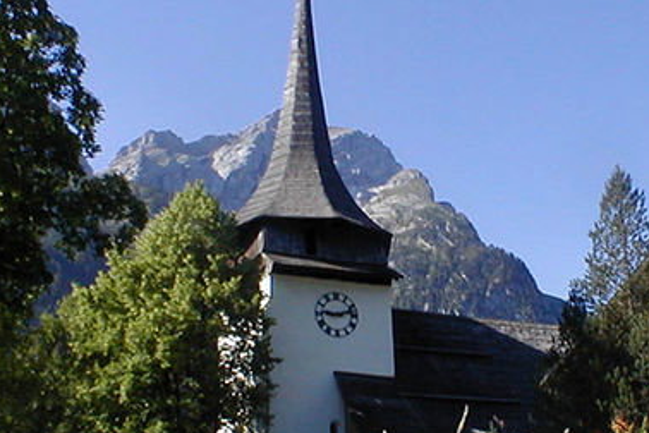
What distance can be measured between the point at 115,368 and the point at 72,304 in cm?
664

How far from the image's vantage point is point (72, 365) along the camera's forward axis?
35.2m

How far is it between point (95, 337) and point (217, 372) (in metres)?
3.74

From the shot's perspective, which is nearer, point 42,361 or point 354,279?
point 42,361

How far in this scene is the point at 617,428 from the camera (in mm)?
26539

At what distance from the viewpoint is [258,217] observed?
43101mm

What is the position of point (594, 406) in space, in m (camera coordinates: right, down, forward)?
(5.65, 3.97, 25.80)

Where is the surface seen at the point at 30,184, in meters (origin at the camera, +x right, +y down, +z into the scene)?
(-5.00, -0.54, 21.68)

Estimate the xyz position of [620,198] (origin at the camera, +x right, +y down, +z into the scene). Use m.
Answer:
(7.11, -0.43, 29.60)

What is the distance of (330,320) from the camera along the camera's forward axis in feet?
139

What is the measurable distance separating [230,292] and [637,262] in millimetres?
12312

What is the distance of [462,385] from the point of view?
44.2 meters

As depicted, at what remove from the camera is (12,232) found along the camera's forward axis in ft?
69.8

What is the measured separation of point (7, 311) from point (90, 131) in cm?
363

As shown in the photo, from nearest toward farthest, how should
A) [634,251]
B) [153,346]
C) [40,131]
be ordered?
[40,131], [634,251], [153,346]

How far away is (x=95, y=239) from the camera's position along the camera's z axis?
23.0 metres

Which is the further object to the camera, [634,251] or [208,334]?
[208,334]

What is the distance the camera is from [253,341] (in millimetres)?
36279

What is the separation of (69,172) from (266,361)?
49.2 ft

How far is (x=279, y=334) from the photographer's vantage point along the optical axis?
41.3 meters

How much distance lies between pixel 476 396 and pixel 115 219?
2344 cm

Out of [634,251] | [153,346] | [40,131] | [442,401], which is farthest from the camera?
[442,401]

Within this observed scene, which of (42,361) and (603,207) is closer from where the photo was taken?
(603,207)
